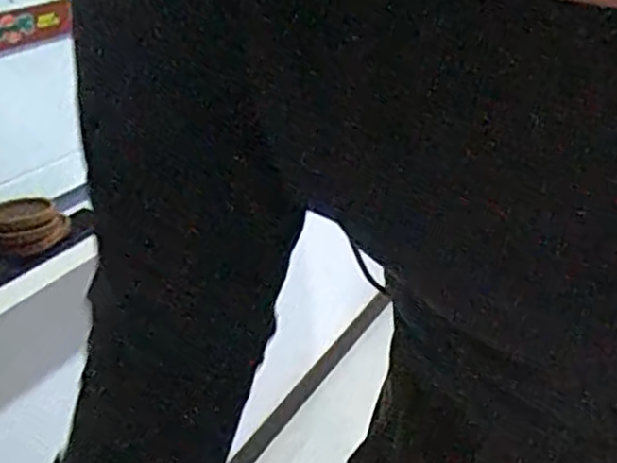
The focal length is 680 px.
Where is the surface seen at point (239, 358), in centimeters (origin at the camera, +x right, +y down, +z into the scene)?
(-4.4, 8.2, 44.2)

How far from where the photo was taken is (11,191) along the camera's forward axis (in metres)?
1.041

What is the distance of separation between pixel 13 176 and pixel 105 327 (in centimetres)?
71.6

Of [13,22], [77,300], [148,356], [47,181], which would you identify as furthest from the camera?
[77,300]

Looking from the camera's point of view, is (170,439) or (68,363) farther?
(68,363)

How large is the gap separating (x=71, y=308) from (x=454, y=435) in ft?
2.858

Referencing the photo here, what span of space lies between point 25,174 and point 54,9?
0.248 metres

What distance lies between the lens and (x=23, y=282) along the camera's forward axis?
3.255 ft

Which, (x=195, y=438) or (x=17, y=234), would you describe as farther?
(x=17, y=234)

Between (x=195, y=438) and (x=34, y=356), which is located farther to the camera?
(x=34, y=356)

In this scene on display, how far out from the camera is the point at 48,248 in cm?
101.4

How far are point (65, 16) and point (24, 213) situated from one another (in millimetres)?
299

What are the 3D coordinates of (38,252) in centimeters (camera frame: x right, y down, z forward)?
(-39.0, 3.1, 100.2)

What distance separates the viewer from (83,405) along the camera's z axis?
0.426 meters

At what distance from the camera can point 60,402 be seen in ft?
4.185

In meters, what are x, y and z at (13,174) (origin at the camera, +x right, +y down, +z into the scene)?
(-0.440, -0.085, 1.038)

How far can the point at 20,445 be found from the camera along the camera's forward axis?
1227 mm

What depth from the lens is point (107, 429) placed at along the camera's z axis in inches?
16.49

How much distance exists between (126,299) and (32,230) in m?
0.668

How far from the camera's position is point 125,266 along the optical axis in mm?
396

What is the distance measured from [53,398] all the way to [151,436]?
0.928 meters

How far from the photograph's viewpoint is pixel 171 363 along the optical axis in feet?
1.399

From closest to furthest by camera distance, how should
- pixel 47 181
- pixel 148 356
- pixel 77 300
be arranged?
pixel 148 356, pixel 47 181, pixel 77 300
